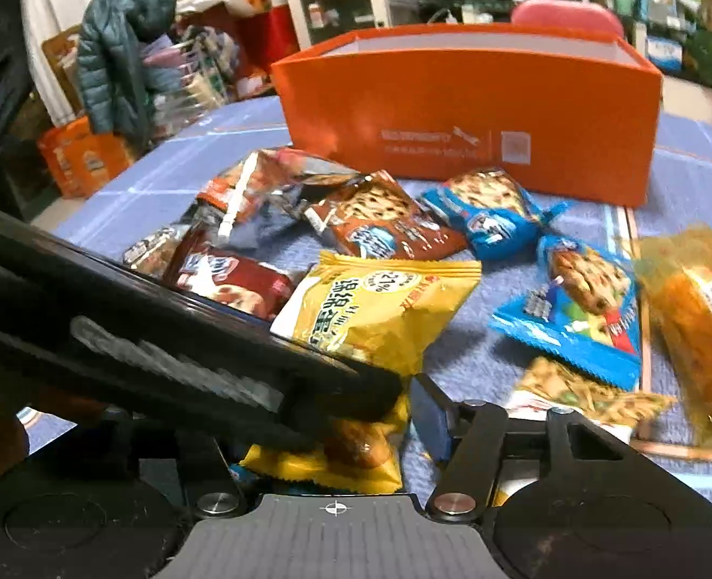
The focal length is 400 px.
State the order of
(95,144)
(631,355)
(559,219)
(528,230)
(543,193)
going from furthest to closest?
1. (95,144)
2. (543,193)
3. (559,219)
4. (528,230)
5. (631,355)

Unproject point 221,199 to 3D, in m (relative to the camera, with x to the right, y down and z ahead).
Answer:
(-0.084, -0.056, 0.237)

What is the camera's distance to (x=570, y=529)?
0.153 ft

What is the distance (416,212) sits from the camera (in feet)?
0.80

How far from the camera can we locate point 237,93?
1538mm

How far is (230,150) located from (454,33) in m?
0.29

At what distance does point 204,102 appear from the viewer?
1.32 metres

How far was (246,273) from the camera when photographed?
0.20 meters

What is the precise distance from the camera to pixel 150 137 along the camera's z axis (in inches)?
53.81

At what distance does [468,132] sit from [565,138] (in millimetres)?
68

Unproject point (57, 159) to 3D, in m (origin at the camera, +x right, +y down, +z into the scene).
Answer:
(-1.465, -0.648, 1.510)

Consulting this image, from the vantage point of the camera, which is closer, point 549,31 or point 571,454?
point 571,454

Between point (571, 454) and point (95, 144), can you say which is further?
point (95, 144)

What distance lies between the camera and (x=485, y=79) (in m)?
0.22

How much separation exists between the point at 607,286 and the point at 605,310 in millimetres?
12

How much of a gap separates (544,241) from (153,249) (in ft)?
0.82

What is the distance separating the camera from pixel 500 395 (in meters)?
0.16

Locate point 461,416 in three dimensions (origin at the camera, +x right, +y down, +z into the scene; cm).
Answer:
(2.8, 3.3, 9.9)

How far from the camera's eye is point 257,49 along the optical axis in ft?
5.20

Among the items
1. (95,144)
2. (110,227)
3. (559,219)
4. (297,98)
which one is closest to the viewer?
(559,219)

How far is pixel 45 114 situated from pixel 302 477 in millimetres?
2528

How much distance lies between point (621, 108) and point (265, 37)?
1822 mm

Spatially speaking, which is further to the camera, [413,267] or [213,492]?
[413,267]
